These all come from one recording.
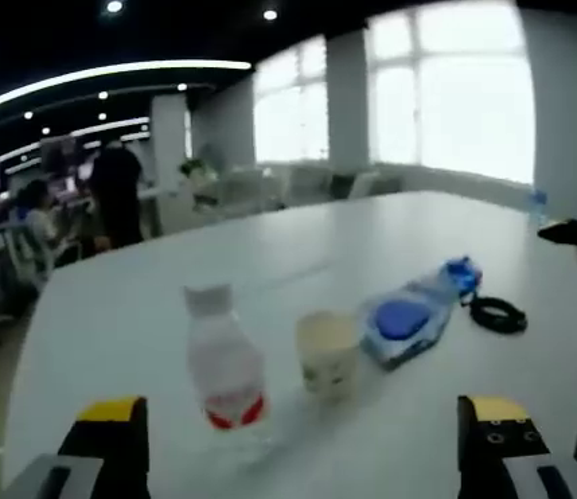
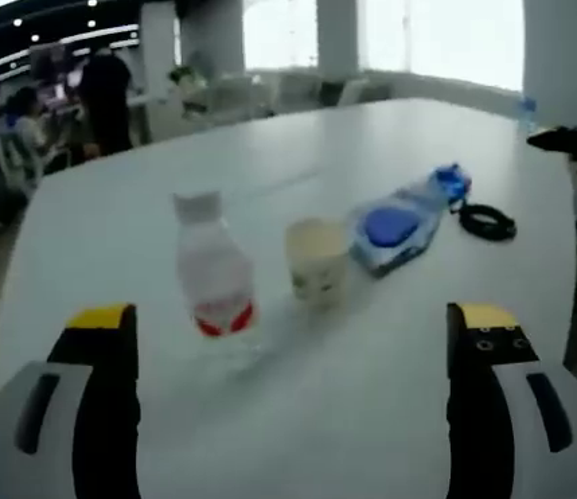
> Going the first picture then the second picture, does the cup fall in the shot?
no
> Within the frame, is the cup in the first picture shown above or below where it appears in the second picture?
below
